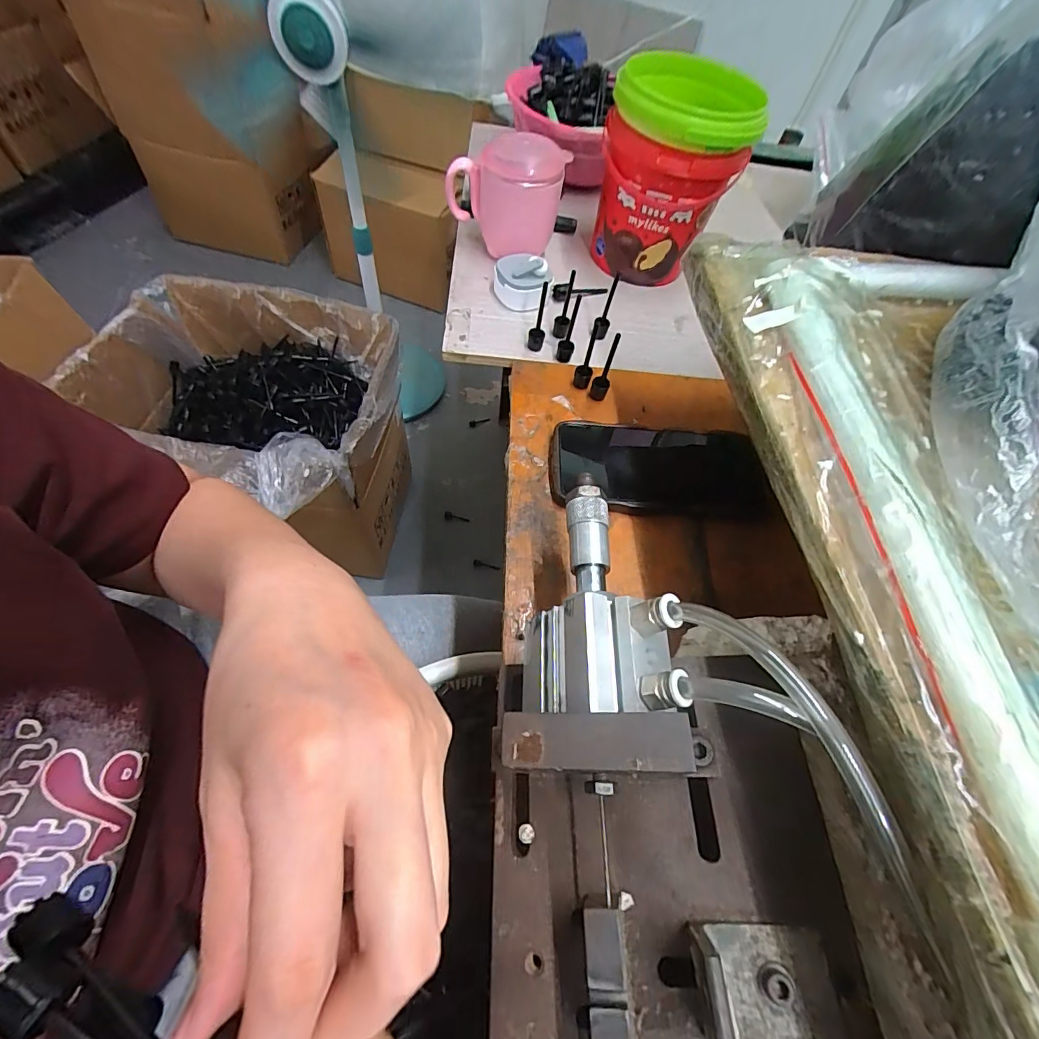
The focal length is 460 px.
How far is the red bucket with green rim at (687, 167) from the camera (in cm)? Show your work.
Endpoints: (703, 56), (647, 286)
Physical span ≈ 23.6 cm
Span in pixels = √((703 - 647)² + (286 - 56)²) = 237 px
Distance = focal length · physical span / span in pixels = 460 · 23.6 / 237 = 45.8 cm
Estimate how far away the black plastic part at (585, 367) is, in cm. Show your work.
Endpoints: (598, 326), (575, 388)
Physical span ≈ 5.6 cm
Span in pixels = √((598 - 575)² + (388 - 326)²) = 66 px
Distance = focal length · physical span / span in pixels = 460 · 5.6 / 66 = 39.0 cm
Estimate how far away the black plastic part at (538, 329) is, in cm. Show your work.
Endpoints: (546, 281), (533, 352)
Physical span ≈ 6.4 cm
Span in pixels = √((546 - 533)² + (352 - 281)²) = 72 px
Distance = focal length · physical span / span in pixels = 460 · 6.4 / 72 = 40.9 cm
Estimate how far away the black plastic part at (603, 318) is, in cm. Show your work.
Endpoints: (614, 276), (598, 340)
Physical span ≈ 6.2 cm
Span in pixels = √((614 - 598)² + (340 - 276)²) = 66 px
Distance = focal length · physical span / span in pixels = 460 · 6.2 / 66 = 43.2 cm
